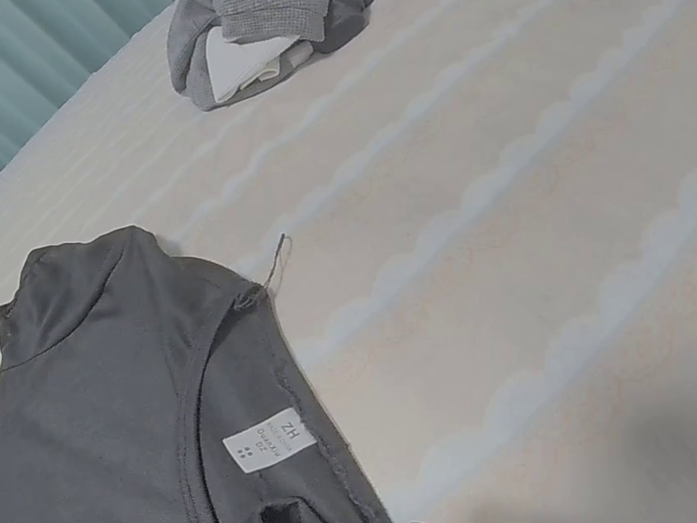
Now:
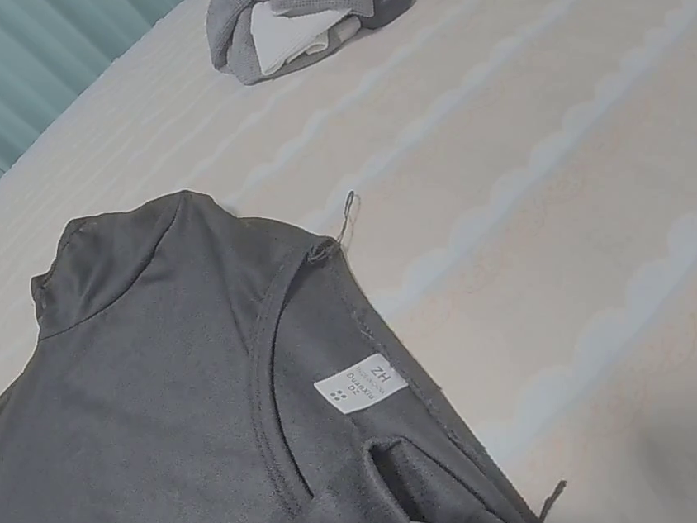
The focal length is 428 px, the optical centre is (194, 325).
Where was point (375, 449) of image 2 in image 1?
[269, 511]
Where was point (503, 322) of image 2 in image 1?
[415, 379]
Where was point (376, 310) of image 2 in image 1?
[296, 361]
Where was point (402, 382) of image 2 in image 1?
[310, 439]
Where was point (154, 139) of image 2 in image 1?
[117, 165]
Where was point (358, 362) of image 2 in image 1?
[271, 416]
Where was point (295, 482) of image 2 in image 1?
out of view
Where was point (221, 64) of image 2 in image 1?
[181, 88]
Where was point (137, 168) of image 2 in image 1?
[99, 196]
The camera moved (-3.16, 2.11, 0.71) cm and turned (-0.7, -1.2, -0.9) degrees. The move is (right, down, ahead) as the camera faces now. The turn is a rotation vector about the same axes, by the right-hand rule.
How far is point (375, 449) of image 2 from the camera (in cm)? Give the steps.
In image 1: (269, 511)
Lens distortion: too large to triangulate
Estimated depth ~ 13.7 cm
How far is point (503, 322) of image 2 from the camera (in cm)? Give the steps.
In image 1: (415, 379)
Lens distortion: too large to triangulate
Estimated depth ~ 14.2 cm
